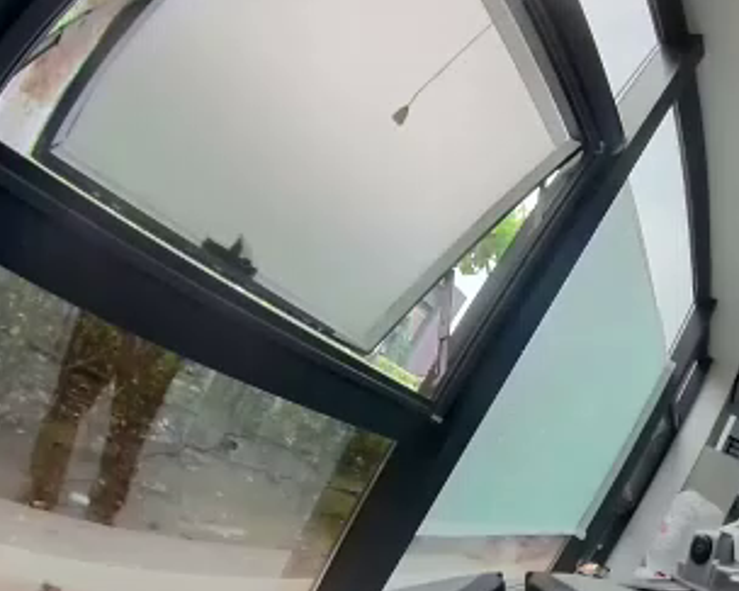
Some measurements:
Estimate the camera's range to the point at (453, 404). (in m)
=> Around 0.71 m.
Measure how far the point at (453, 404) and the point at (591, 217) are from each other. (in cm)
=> Around 54 cm.
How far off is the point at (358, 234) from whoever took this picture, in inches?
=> Around 34 in.
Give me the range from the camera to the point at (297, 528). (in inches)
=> Around 31 in.
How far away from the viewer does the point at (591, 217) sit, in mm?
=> Around 765 mm.
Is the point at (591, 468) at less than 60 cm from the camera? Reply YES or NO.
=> NO.
